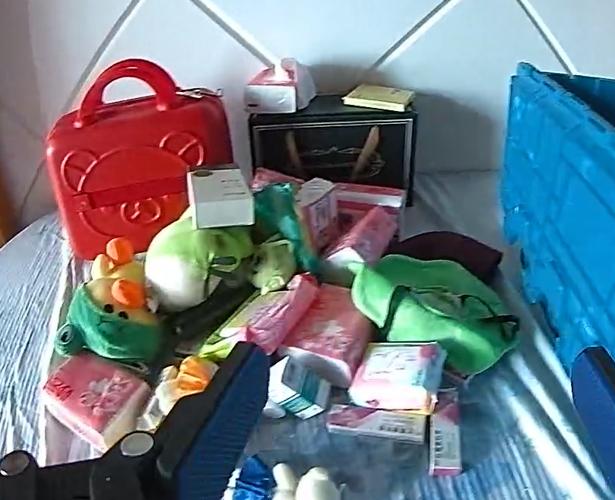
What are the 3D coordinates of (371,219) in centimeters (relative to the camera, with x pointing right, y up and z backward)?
(8.8, 4.2, -64.1)

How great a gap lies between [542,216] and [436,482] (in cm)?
30.0

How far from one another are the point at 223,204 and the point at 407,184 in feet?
1.220

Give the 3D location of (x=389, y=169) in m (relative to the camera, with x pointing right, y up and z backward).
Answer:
(0.138, 0.136, -0.779)

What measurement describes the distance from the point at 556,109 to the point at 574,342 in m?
0.239

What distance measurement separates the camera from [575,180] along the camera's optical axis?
1.211ft

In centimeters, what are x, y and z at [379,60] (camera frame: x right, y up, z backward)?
(12.2, 34.6, -79.8)

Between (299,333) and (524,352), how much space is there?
0.266 m

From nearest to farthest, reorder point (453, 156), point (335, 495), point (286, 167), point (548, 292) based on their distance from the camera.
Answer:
point (335, 495), point (548, 292), point (286, 167), point (453, 156)

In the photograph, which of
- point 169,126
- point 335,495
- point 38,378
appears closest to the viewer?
point 335,495

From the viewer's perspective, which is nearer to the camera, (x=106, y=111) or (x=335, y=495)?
(x=335, y=495)

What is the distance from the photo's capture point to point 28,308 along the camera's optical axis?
2.151 ft

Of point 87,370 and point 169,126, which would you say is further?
point 169,126

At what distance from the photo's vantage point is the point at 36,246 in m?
0.797

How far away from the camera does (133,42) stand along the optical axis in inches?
29.84

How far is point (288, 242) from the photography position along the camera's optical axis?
592mm

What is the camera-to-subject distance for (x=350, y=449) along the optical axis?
1.472ft

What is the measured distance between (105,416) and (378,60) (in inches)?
28.22

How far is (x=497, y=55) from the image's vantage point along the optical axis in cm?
78.8

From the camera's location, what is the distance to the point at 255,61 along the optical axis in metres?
0.793

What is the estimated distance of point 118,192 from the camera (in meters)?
0.660

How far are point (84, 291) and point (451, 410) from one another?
44.0 cm

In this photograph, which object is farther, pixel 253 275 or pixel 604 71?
pixel 604 71
